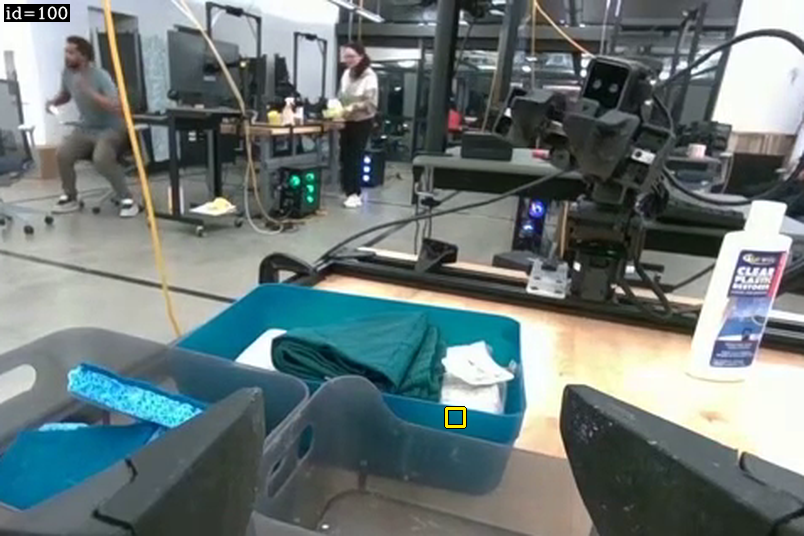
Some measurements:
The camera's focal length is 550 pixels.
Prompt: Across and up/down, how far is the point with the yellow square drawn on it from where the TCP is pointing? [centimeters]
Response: right 5.0 centimeters, down 12.4 centimeters

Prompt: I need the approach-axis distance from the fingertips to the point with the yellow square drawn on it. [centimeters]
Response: around 20.0 centimeters

